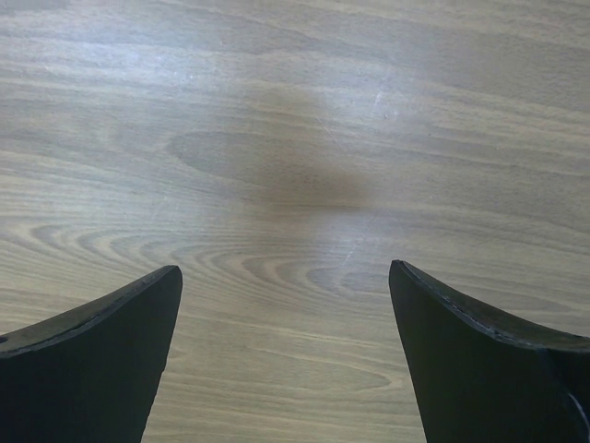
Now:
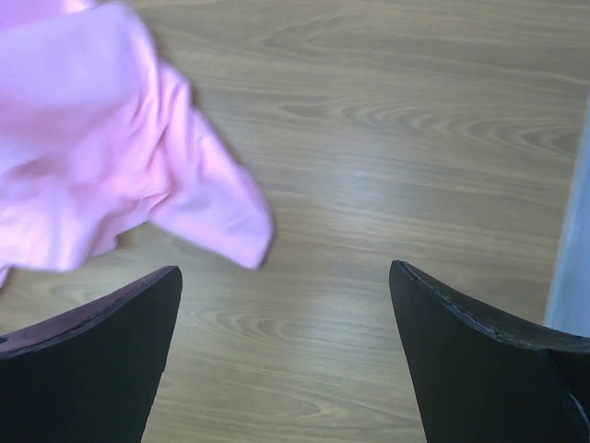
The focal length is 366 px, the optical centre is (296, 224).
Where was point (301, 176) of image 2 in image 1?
[390, 31]
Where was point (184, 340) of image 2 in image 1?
[196, 295]
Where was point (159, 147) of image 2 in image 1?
out of view
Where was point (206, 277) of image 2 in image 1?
[227, 204]
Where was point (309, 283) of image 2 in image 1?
[388, 214]
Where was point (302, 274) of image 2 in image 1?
[379, 200]
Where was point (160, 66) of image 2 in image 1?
out of view
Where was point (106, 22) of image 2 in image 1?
out of view
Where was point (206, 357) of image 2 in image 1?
[229, 318]
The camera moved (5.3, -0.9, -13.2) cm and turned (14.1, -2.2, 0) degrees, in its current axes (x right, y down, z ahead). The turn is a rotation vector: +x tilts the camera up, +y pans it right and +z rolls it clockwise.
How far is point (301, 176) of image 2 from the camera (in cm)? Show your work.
In image 1: (390, 31)
Lens distortion: small
Corrected for the turn = (390, 31) rotated by (-14.1, 2.2, 0) degrees = (396, 133)
Disparity in x = 396 - 301 = 95 px
Pixels from centre = 396 - 296 = 100 px
Depth = (focal length · move right - pixels from centre · move ahead) / disparity = (366 · 5.3 - 100 · (-13.2)) / 95 = (1939.8 - (-1320)) / 95 = 3259.8 / 95 = 34.3 cm
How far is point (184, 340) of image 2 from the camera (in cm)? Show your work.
In image 1: (196, 295)
Lens distortion: small
Corrected for the turn = (196, 295) rotated by (-14.1, 2.2, 0) degrees = (203, 394)
Disparity in y = 394 - 340 = 54 px
Pixels from centre = 394 - 224 = 170 px
Depth = (focal length · move down - pixels from centre · move ahead) / disparity = (366 · (-0.9) - 170 · (-13.2)) / 54 = (-329.4 - (-2244)) / 54 = 1914.6 / 54 = 35.5 cm
